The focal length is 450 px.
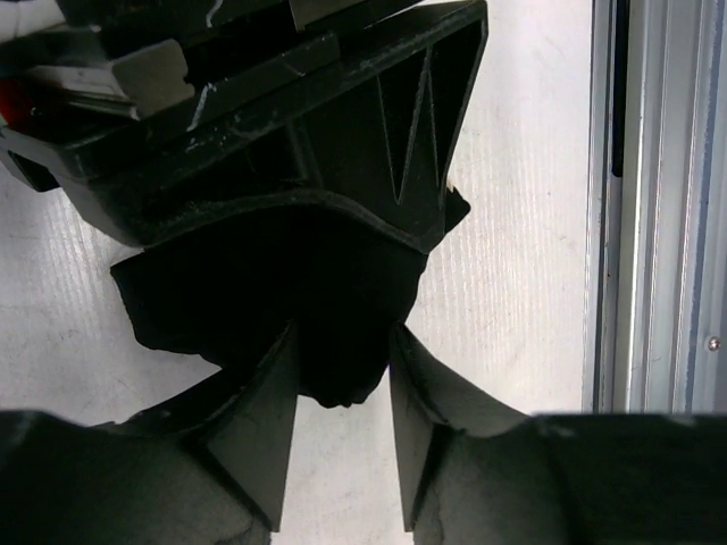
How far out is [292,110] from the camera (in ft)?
0.25

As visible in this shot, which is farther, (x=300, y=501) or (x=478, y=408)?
(x=300, y=501)

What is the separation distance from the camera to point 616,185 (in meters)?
0.26

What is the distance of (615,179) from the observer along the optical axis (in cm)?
26.4

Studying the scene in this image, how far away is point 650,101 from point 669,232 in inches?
3.14

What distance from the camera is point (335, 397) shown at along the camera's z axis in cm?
15.9

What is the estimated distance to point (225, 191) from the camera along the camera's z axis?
0.08 meters

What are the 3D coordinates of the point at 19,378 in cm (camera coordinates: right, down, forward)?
(-11.3, 3.3, 14.6)

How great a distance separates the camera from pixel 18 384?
146 mm

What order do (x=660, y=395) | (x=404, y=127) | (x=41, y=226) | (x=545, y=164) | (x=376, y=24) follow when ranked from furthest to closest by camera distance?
1. (x=660, y=395)
2. (x=545, y=164)
3. (x=41, y=226)
4. (x=404, y=127)
5. (x=376, y=24)

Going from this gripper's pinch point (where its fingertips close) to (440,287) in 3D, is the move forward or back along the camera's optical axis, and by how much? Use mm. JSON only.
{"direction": "forward", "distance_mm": 58}

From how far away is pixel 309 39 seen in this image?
75 mm

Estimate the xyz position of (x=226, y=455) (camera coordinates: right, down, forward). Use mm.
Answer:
(-20, 26, 65)

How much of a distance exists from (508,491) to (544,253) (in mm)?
212

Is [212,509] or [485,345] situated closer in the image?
[212,509]

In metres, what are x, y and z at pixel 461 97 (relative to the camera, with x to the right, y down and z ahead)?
(0.028, -0.050, 0.122)

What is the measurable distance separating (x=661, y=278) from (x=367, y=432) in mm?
211

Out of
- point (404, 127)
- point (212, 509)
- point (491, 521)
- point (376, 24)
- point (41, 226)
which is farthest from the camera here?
point (41, 226)

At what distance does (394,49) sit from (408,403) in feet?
0.23

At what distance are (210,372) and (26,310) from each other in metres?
0.06

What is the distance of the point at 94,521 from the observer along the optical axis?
3.9 cm

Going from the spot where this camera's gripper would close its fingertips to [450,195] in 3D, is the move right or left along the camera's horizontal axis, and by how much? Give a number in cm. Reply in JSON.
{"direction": "right", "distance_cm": 4.2}

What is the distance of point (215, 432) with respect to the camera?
6.1cm

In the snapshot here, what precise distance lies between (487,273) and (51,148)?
0.622 ft

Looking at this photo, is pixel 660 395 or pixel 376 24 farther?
pixel 660 395

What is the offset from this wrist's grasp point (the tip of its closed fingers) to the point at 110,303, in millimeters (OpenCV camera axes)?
(-82, -8, 4)

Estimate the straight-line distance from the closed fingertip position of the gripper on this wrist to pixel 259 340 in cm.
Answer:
3.2
